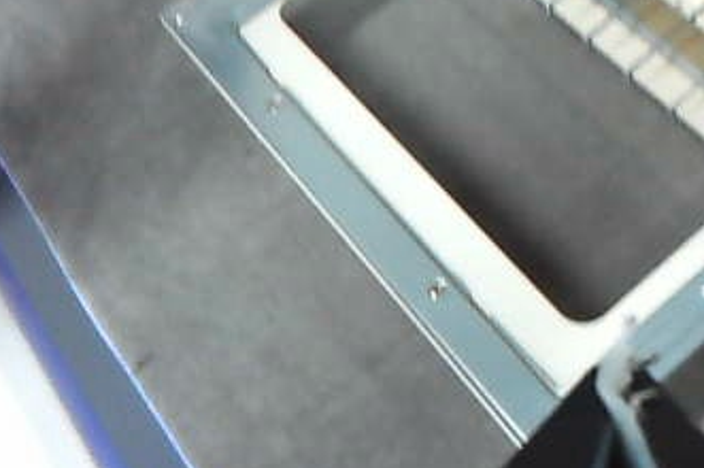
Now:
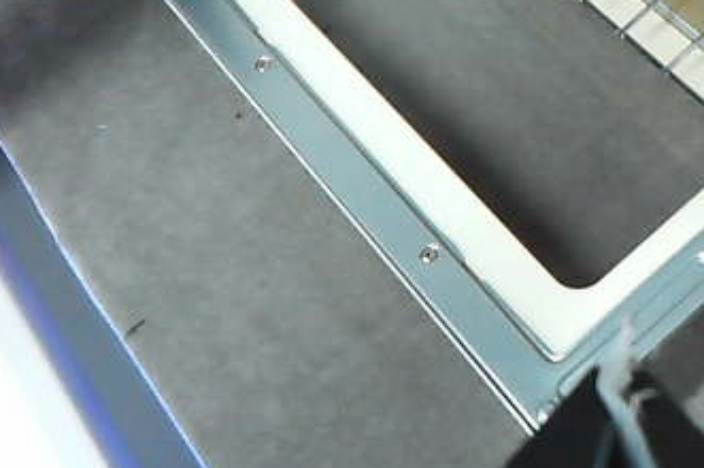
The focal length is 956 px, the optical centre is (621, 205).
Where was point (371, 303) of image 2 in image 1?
[378, 338]
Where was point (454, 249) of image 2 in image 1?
[460, 284]
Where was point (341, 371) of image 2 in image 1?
[349, 406]
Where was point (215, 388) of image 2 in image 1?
[224, 423]
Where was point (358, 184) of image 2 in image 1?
[368, 221]
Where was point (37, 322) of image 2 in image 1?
[47, 357]
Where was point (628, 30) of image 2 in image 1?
[633, 72]
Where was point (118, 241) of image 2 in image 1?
[128, 277]
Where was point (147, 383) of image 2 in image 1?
[156, 419]
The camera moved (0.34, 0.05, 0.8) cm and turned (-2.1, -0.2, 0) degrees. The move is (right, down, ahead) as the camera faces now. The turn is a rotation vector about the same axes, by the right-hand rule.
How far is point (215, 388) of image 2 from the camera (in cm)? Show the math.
In image 1: (224, 423)
Lens distortion: small
Corrected for the turn = (224, 423) rotated by (2.1, 0.2, 0) degrees = (231, 386)
Disparity in x = 231 - 215 = 16 px
Pixels from centre = 231 - 621 = -390 px
Depth = (focal length * move right - pixels from centre * move ahead) / disparity = (956 * 0.34 - (-390) * 0.8) / 16 = (325.04 - (-312)) / 16 = 637.04 / 16 = 39.8 cm
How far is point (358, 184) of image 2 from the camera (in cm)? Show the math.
In image 1: (368, 221)
Lens distortion: small
Corrected for the turn = (368, 221) rotated by (2.1, 0.2, 0) degrees = (372, 186)
Disparity in x = 372 - 358 = 14 px
Pixels from centre = 372 - 621 = -249 px
Depth = (focal length * move right - pixels from centre * move ahead) / disparity = (956 * 0.34 - (-249) * 0.8) / 14 = (325.04 - (-199.2)) / 14 = 524.24 / 14 = 37.4 cm
